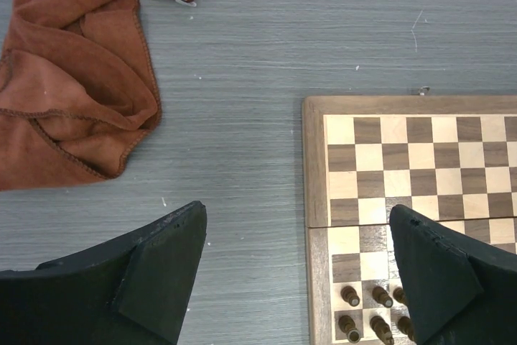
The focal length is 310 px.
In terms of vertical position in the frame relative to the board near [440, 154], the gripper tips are further down.
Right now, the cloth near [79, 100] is 9.4 in from the gripper tips.
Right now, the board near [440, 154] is 10.2 in from the gripper tips.
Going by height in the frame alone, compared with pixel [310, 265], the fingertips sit higher.
